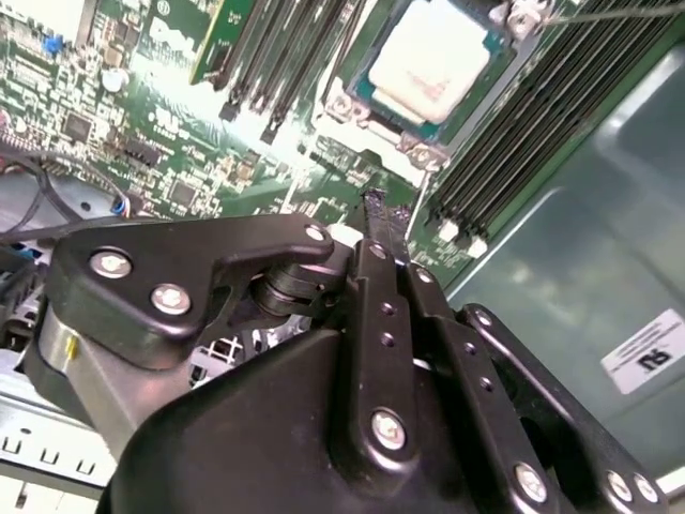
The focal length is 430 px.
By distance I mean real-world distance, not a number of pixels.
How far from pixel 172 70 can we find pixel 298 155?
0.07 metres

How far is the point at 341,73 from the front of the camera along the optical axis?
0.634 feet

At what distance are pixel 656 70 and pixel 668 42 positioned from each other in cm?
1.1

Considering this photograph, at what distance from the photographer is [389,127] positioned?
0.20m

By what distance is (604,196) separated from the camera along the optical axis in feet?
0.62

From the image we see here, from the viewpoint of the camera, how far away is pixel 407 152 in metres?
0.21

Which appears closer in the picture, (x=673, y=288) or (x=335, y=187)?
(x=673, y=288)

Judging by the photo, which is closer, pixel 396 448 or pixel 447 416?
pixel 396 448

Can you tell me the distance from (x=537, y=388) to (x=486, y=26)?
0.15m

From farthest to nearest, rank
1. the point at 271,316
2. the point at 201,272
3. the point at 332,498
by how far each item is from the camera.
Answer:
the point at 271,316
the point at 201,272
the point at 332,498

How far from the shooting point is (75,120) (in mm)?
208

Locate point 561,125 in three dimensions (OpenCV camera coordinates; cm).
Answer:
(10.9, -6.4, 20.7)

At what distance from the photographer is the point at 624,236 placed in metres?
0.17

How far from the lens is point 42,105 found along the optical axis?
20.4cm

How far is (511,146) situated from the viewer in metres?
0.21

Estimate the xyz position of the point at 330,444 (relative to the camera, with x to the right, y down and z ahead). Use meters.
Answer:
(-0.002, 0.029, 0.064)

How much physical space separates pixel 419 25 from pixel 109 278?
0.542 ft

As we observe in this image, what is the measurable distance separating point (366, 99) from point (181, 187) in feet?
0.36

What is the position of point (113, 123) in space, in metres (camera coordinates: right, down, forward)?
(-0.112, -0.065, 0.209)

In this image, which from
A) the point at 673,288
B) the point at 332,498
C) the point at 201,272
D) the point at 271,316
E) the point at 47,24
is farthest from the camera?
the point at 47,24

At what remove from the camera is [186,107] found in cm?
20.5

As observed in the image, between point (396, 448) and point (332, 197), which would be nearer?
point (396, 448)

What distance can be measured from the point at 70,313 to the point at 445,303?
0.295ft
